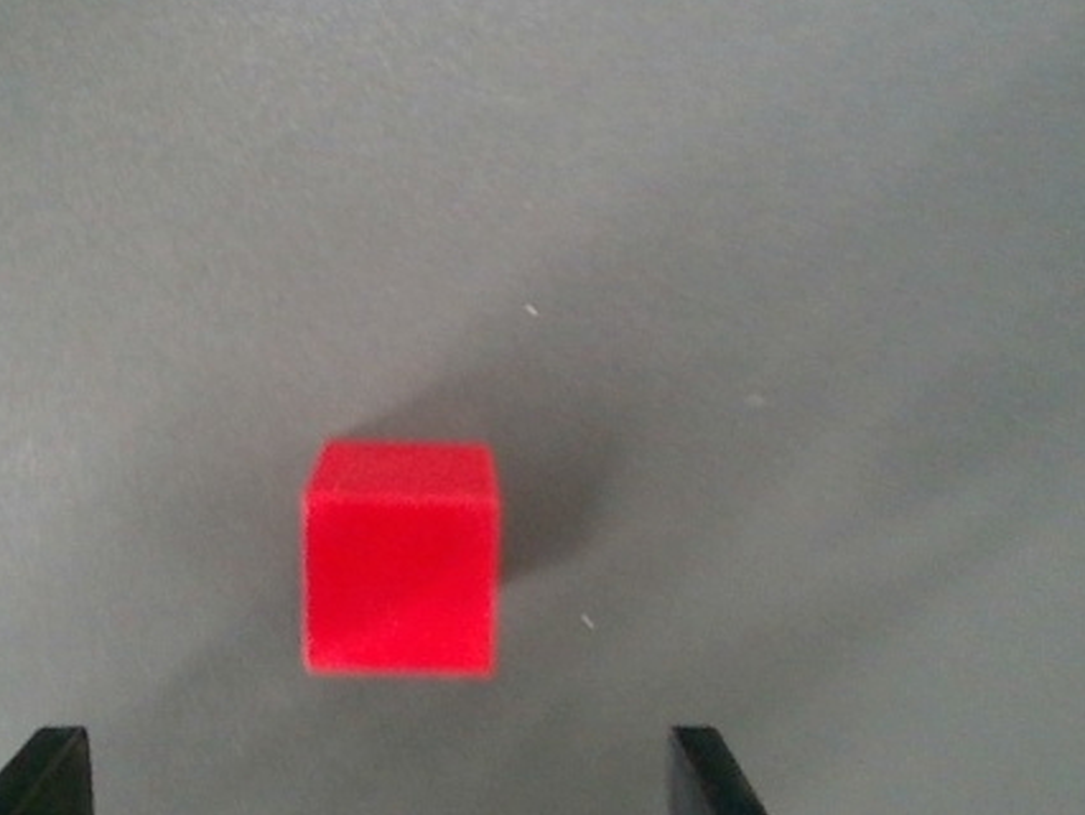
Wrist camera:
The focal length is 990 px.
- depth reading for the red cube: 16.1 centimeters
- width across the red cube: 3.1 centimeters
